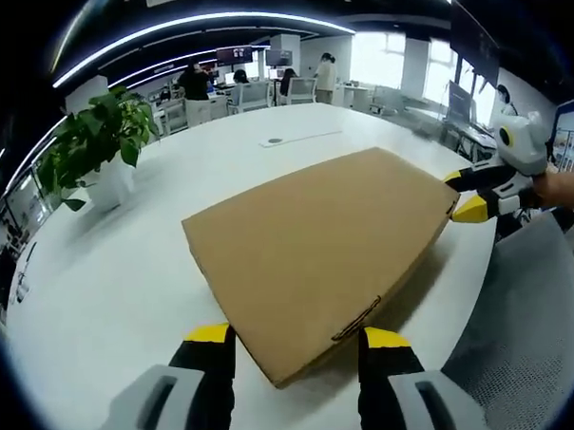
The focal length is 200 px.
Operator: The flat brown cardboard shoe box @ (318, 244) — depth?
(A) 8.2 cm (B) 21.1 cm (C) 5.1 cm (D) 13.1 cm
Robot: (D)
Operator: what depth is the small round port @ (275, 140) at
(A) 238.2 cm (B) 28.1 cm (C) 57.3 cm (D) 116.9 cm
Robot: (C)
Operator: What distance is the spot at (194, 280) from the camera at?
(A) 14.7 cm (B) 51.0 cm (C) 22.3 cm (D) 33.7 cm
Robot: (C)
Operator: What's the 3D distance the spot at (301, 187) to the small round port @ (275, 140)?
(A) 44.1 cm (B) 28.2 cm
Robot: (A)
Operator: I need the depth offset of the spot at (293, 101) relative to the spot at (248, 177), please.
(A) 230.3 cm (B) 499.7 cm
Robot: (A)
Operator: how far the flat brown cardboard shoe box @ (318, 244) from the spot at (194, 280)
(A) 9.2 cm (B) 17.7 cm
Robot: (B)
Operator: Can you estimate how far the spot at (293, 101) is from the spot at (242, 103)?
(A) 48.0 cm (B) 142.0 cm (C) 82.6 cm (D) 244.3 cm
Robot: (C)
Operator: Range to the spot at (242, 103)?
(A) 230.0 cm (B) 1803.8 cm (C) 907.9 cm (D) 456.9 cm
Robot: (A)
